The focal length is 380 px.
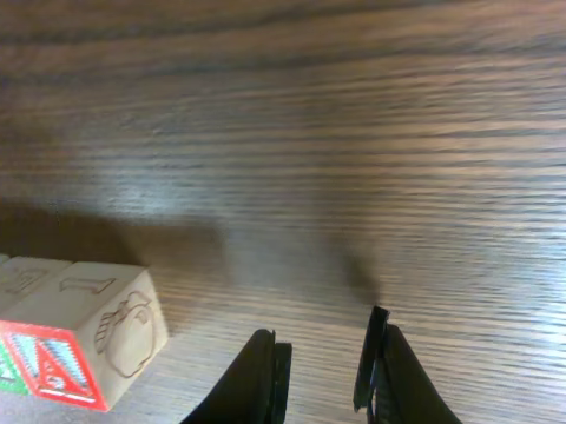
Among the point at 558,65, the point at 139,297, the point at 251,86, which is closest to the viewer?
the point at 558,65

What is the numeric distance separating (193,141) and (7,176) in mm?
73

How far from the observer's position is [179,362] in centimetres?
14.0

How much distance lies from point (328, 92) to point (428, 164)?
0.03 meters

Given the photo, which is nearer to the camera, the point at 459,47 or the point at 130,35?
the point at 459,47

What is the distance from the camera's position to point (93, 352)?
104mm

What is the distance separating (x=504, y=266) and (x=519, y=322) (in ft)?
0.05

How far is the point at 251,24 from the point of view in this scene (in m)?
0.08

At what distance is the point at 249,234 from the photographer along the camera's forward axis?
10.5 centimetres

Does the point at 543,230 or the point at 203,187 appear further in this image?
the point at 203,187

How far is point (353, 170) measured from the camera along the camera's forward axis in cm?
8.8

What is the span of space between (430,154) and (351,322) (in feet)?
0.17

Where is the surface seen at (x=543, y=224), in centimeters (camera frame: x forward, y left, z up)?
(7.9, -5.6, -0.3)

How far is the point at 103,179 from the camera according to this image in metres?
0.12

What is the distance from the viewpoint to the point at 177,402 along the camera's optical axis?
15.1cm

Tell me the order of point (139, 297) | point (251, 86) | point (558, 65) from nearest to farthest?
1. point (558, 65)
2. point (251, 86)
3. point (139, 297)

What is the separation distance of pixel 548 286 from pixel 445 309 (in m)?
0.02

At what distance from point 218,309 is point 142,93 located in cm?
6.7

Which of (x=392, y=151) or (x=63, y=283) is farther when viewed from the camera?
(x=63, y=283)

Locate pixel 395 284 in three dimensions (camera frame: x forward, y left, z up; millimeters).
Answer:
(97, -29, -19)

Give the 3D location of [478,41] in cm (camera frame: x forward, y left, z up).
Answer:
(6.9, -3.6, 3.2)

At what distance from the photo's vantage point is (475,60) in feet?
0.23

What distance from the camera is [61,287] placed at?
0.392 feet
